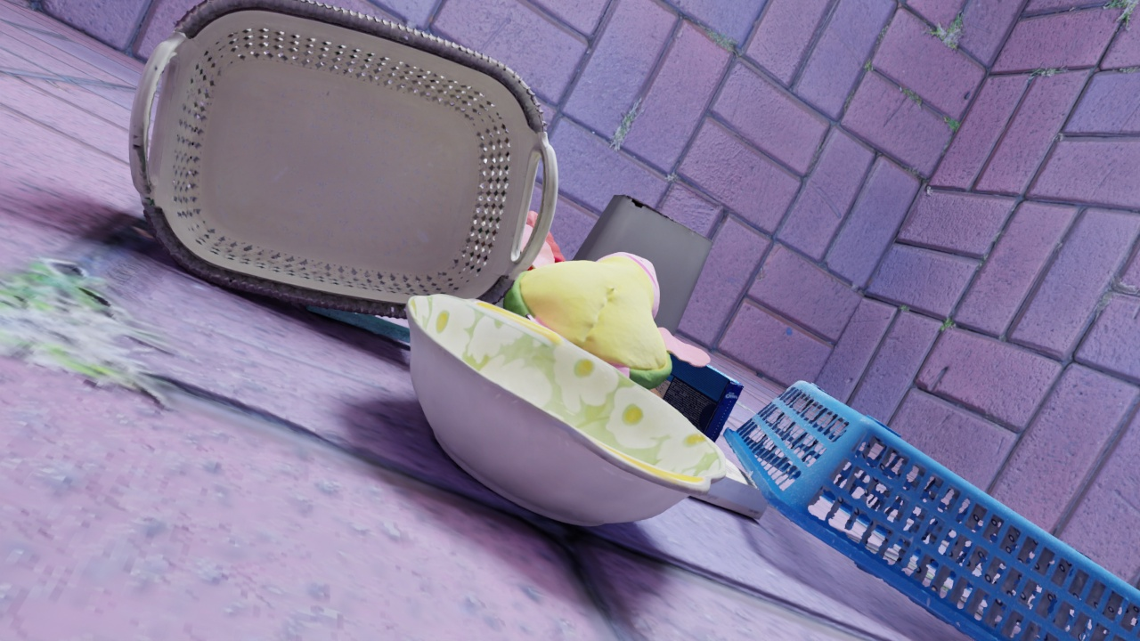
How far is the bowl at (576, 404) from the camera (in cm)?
44.0
